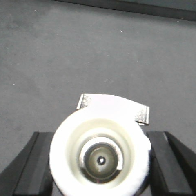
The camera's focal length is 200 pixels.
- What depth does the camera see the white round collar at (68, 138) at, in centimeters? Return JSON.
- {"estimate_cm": 10.2}
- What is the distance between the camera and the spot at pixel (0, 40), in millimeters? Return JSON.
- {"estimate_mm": 640}
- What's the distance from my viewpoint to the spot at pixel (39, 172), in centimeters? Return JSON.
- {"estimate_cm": 8.7}
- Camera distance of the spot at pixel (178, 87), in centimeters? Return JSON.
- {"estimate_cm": 56.6}
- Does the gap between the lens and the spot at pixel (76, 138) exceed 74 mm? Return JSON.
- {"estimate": true}
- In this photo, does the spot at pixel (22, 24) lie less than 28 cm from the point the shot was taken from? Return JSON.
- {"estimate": false}
